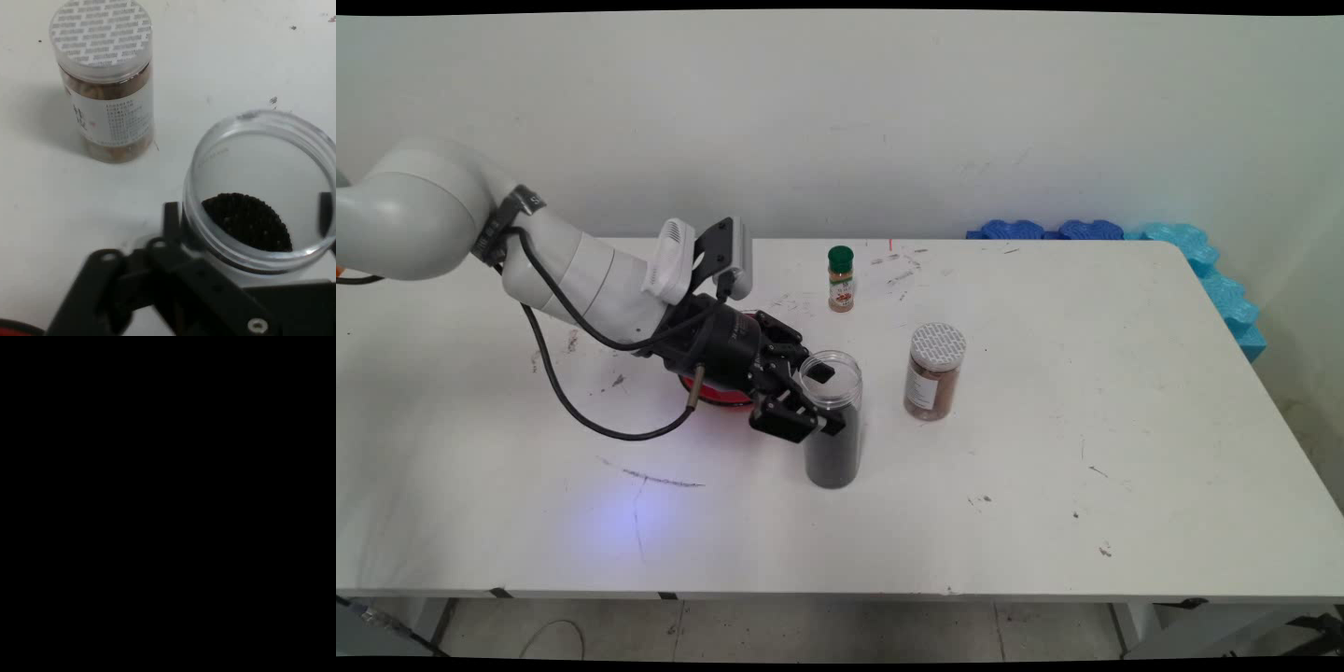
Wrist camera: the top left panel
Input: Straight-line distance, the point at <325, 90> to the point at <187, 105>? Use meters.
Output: About 0.13 meters
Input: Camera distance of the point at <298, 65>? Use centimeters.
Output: About 41 centimeters
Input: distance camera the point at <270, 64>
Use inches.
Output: About 16 inches
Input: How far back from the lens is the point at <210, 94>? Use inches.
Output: About 15 inches
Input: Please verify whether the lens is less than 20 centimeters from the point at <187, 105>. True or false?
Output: False
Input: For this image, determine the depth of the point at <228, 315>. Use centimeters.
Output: About 9 centimeters
